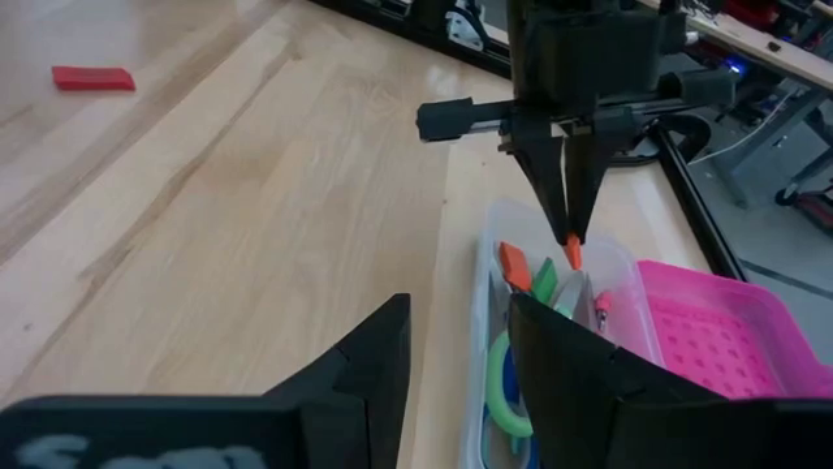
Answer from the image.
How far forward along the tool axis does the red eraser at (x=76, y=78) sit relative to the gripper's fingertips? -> approximately 0.239 m
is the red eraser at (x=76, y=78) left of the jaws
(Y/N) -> Y
